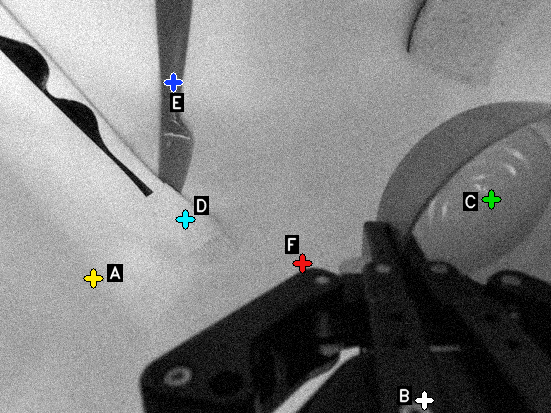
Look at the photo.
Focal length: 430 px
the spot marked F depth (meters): 0.389
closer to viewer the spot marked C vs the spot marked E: spot marked C
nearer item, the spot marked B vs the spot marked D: spot marked B
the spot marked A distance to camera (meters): 0.357
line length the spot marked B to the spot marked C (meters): 0.155
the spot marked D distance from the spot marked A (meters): 0.089
